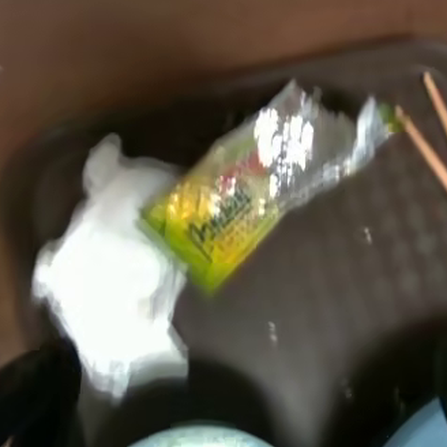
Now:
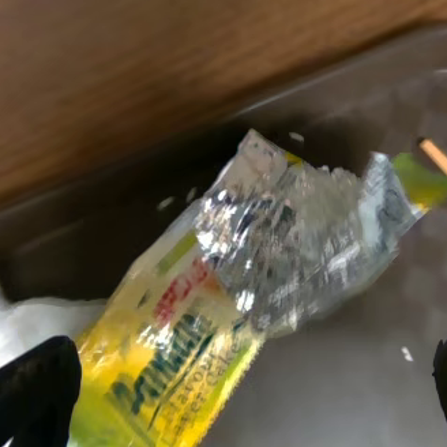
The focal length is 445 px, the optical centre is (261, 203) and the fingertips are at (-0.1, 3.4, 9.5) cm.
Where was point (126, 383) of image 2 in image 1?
[197, 225]
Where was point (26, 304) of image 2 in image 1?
[140, 163]
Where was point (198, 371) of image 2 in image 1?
[240, 226]
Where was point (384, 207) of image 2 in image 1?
[370, 128]
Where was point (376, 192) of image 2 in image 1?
[367, 118]
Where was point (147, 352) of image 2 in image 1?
[212, 209]
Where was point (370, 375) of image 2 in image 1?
[342, 245]
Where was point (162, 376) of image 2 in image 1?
[219, 225]
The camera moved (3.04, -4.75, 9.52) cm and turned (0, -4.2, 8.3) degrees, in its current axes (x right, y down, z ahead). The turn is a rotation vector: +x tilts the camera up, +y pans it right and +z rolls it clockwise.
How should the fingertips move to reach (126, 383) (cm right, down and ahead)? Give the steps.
In image 1: (197, 225)
Lens distortion: small
Without the rotation = (197, 225) rotated by (0, 4.2, -8.3) degrees = (234, 231)
Parallax in y = 231 - 383 = -152 px
Pixels from centre = 231 - 203 = 28 px
Depth = (focal length * move down - pixels from centre * move ahead) / parallax = (445 * (-4.75) - 28 * 9.52) / (-152) = (-2113.75 - 266.56) / (-152) = -2380.31 / (-152) = 15.7 cm
Right of the camera = (x - centre x) * depth / focal length = (126 - 261) * 15.7 / 445 = -4.8 cm
Down from the camera = (y - centre y) * depth / focal length = (383 - 203) * 15.7 / 445 = 6.4 cm
From the fingertips = (right, down, depth) - fingertips = (-4.8, 6.4, 15.7) - (-0.1, 3.4, 9.5) = (-4.7, 3.0, 6.2) cm
Between the fingers? no
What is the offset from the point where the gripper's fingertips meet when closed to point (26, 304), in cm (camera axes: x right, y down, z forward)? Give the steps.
In image 1: (140, 163)
Lens distortion: small
Without the rotation = (140, 163) rotated by (0, 4.2, -8.3) degrees = (170, 179)
Parallax in x = 170 - 26 = 144 px
Pixels from centre = 170 - 261 = -91 px
Depth = (focal length * move right - pixels from centre * move ahead) / parallax = (445 * 3.04 - (-91) * 9.52) / 144 = (1352.8 - (-866.32)) / 144 = 2219.12 / 144 = 15.4 cm
Right of the camera = (x - centre x) * depth / focal length = (26 - 261) * 15.4 / 445 = -8.1 cm
Down from the camera = (y - centre y) * depth / focal length = (304 - 203) * 15.4 / 445 = 3.5 cm
From the fingertips = (right, down, depth) - fingertips = (-8.1, 3.5, 15.4) - (-0.1, 3.4, 9.5) = (-8.0, 0.1, 5.9) cm
Between the fingers? no
